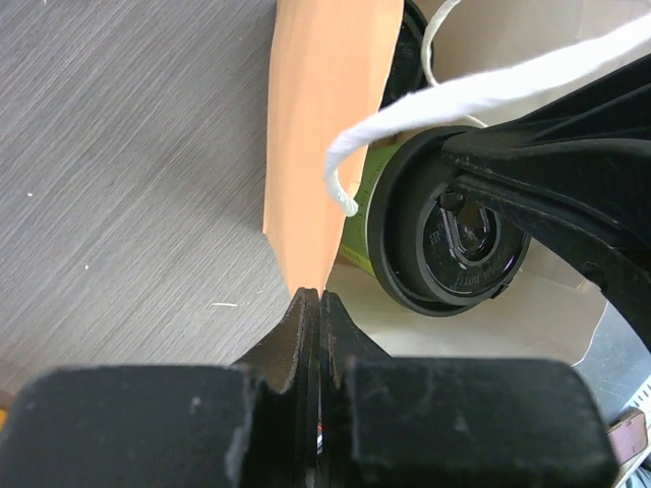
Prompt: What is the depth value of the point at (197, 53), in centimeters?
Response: 33.6 cm.

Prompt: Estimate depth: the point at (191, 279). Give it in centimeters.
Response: 37.6 cm.

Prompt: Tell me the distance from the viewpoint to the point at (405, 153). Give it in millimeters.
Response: 162 mm.

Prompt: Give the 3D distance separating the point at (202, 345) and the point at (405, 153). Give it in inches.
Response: 12.2 in.

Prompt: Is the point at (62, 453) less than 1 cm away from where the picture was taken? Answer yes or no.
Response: No.

